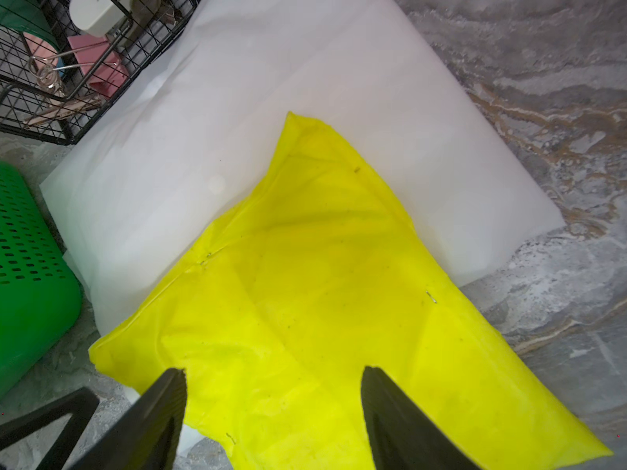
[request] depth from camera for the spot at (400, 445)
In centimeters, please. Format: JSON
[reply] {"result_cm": 7.2}
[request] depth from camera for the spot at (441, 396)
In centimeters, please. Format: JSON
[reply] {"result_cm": 16.8}
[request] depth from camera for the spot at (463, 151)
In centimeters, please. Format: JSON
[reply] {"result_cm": 17.0}
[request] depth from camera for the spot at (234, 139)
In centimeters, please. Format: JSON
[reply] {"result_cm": 18.8}
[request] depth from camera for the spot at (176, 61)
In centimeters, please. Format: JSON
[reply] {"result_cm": 18.4}
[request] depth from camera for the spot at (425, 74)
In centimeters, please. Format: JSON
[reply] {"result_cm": 17.5}
